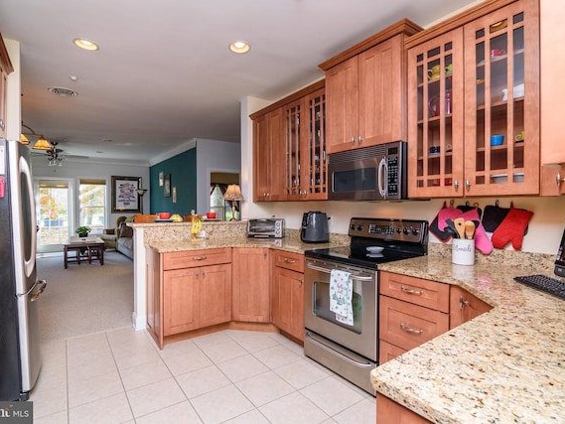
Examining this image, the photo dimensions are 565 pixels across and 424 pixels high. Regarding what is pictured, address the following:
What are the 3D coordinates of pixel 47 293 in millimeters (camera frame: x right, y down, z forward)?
(-3372, 1167, 4472)

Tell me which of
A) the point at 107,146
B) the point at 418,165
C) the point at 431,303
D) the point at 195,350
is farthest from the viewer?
the point at 107,146

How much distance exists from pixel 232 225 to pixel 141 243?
1.03 meters

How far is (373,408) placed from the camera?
1949mm

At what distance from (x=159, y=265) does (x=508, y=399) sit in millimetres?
2633

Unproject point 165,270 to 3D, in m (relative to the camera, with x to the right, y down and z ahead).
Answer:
(-1.03, 0.51, 2.74)

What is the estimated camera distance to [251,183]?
3.92m

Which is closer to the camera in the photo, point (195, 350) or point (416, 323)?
point (416, 323)

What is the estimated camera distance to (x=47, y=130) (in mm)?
5592

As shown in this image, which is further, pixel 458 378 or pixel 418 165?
pixel 418 165

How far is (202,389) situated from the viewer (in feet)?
7.03

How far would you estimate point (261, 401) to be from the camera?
201 cm

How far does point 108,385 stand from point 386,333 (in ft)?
6.39

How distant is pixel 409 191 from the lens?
2152 mm

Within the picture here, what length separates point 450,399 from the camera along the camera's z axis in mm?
625

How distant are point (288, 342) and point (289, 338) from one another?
44 mm

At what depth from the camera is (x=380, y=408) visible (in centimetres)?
74

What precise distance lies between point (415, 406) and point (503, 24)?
2039mm

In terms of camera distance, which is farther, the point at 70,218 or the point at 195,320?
the point at 70,218

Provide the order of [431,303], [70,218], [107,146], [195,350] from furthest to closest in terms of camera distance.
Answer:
1. [70,218]
2. [107,146]
3. [195,350]
4. [431,303]

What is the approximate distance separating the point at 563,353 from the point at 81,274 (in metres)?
6.57

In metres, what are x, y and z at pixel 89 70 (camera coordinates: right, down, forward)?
(-1.90, -1.40, 3.07)

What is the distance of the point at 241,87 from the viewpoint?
359 centimetres
